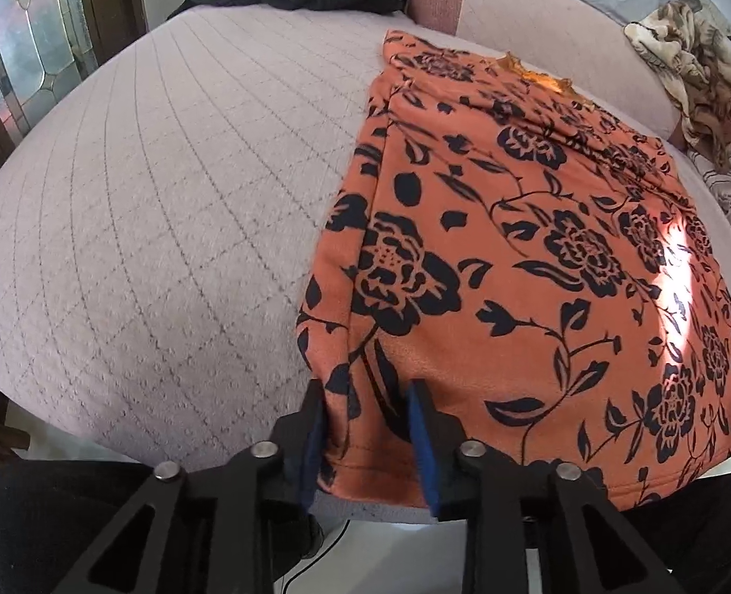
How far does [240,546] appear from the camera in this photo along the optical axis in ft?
0.145

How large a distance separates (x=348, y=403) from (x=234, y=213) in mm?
116

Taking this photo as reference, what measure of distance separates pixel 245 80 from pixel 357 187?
0.193 m

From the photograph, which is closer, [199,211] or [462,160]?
[199,211]

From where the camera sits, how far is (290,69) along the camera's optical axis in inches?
10.27

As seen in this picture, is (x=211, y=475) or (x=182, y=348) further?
(x=182, y=348)

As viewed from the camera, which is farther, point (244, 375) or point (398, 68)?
point (398, 68)

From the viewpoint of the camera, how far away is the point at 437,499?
0.064m

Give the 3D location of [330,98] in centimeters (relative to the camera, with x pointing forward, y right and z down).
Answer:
(23.3, -2.9, -16.5)

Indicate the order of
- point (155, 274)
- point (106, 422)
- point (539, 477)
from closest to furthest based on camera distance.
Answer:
point (539, 477) < point (106, 422) < point (155, 274)

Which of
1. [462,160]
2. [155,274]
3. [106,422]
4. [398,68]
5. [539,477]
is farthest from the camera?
[398,68]

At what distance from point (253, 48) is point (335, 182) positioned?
0.945 ft

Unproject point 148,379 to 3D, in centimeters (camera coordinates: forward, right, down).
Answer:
(12.1, -9.9, 3.7)

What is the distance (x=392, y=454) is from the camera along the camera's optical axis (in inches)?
4.63

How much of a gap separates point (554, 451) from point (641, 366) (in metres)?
0.097

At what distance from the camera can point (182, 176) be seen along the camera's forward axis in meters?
0.172

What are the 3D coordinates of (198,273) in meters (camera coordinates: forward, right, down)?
(0.145, -0.081, -0.012)

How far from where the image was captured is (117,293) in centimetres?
13.4

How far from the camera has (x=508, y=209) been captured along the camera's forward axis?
19.2cm

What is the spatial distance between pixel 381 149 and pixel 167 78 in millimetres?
279

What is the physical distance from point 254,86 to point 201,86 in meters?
0.059

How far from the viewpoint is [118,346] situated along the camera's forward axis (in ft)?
0.404

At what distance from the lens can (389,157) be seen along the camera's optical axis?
0.192m
